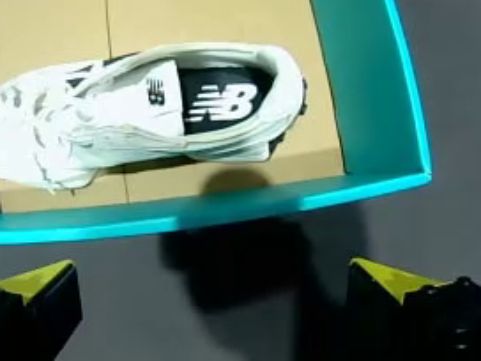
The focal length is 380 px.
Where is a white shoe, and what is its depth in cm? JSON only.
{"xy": [135, 105], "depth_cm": 25.1}
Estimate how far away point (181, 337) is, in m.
0.328
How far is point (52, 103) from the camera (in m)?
0.264
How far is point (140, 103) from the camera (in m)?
0.251
